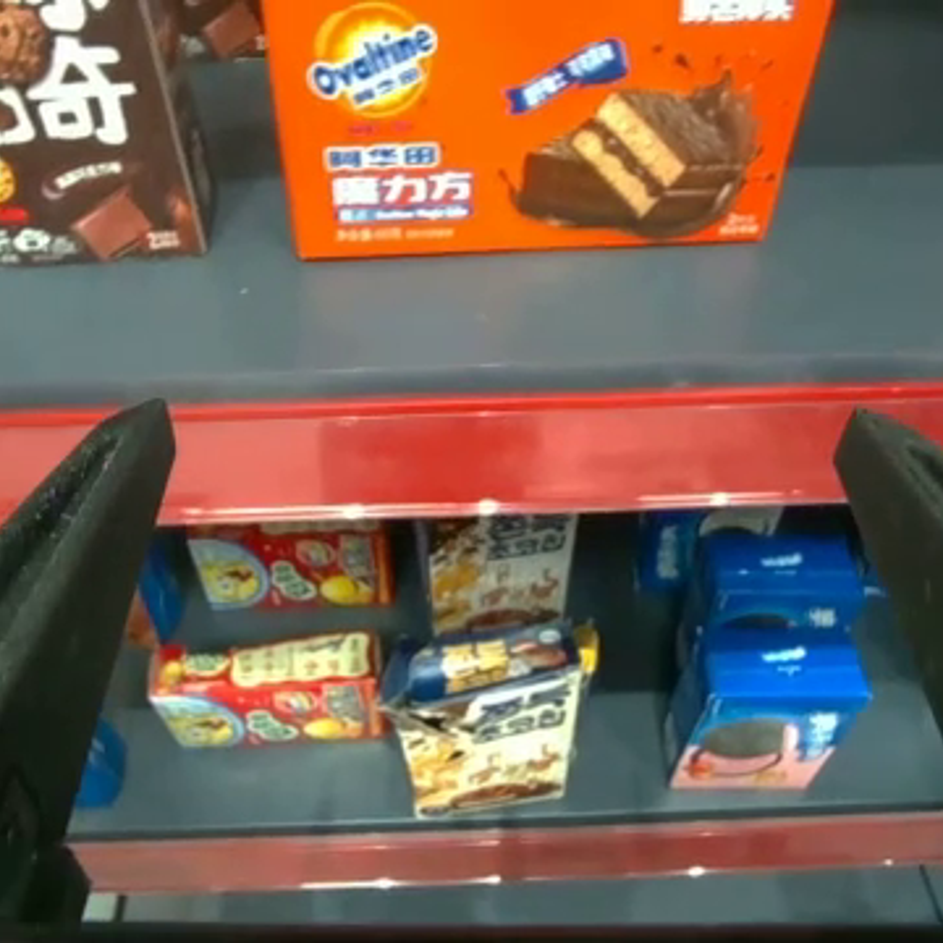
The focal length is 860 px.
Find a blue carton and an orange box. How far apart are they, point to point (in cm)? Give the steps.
Blue carton: at (766, 703), depth ≈ 51.2 cm
Orange box: at (527, 121), depth ≈ 28.0 cm
Gap in the image plane ≈ 30.2 cm
Depth gap = 51.2 - 28.0 = 23.2 cm
Distance = √(gap in the image plane² + depth gap²) = √(30.2² + 23.2²) = 38.1 cm
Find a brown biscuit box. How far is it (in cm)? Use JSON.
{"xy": [32, 90], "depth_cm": 26.8}
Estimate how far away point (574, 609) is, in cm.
68.8
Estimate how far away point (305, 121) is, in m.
0.275
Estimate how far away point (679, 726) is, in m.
0.578
